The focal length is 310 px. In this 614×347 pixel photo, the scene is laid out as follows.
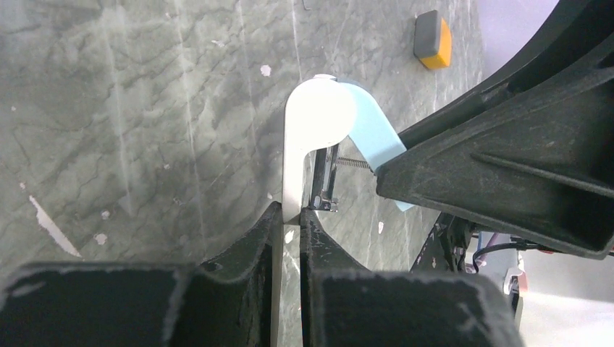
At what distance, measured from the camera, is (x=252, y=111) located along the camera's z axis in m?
0.163

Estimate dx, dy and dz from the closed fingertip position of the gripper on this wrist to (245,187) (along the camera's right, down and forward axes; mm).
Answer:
(-25, -11, 11)

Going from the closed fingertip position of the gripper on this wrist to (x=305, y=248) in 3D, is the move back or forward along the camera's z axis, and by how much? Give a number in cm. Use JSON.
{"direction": "back", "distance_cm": 5.6}

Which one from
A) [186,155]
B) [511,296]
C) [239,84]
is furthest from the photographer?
[511,296]

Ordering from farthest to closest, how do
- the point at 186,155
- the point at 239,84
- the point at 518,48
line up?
1. the point at 518,48
2. the point at 239,84
3. the point at 186,155

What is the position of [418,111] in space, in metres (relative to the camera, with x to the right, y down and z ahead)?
(0.115, -0.065, 0.319)

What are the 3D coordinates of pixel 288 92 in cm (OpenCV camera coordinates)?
(-1.0, -4.9, 18.3)

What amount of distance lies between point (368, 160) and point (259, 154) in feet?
0.214

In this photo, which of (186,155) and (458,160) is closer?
(458,160)

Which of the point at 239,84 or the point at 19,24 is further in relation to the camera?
the point at 239,84

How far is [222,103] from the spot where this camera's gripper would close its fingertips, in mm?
62

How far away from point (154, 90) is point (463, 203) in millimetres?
130

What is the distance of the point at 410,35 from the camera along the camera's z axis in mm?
306

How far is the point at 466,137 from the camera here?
0.360ft

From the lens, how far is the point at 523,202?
114 millimetres

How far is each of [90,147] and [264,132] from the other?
81mm

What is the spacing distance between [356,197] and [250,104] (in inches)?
4.42

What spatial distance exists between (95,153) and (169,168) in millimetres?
28

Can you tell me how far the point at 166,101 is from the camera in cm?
13.1

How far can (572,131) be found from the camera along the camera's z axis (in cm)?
10.3

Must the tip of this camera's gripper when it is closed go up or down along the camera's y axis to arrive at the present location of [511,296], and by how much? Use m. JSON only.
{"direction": "down", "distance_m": 0.249}

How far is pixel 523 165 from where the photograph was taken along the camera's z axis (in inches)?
4.25

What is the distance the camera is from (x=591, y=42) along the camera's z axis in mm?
122

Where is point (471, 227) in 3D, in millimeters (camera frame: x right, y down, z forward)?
(223, 70, 419)

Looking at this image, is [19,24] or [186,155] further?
[186,155]

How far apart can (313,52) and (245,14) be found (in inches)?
2.08

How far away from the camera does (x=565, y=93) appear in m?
0.097
